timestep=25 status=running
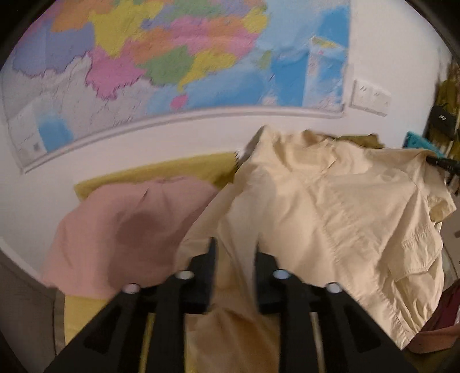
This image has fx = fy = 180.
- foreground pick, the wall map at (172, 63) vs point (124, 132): wall map at (172, 63)
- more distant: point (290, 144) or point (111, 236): point (290, 144)
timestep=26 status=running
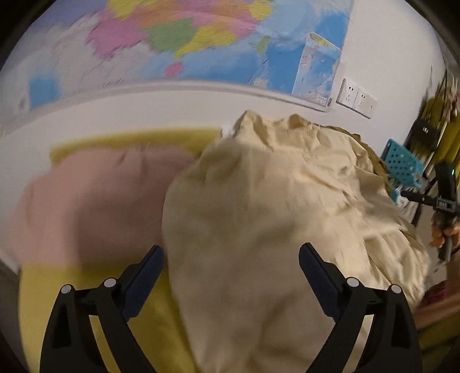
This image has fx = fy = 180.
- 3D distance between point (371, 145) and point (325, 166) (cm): 52
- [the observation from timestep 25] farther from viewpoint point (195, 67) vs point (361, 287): point (195, 67)
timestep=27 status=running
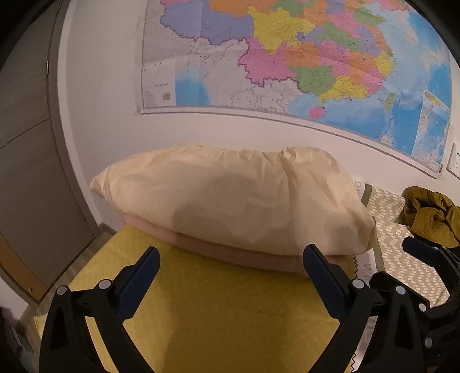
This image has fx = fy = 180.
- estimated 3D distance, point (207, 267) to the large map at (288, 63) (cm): 41
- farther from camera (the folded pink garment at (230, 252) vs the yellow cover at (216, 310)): folded pink garment
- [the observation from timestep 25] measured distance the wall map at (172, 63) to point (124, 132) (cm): 16
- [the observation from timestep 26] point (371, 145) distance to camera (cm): 58
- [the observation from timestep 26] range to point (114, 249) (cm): 14
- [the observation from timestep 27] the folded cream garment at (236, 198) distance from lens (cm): 24
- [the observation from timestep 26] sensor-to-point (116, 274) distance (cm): 15
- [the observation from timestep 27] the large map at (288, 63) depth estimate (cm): 28
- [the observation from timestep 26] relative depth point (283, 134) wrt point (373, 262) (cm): 13
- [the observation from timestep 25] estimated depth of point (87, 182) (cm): 31
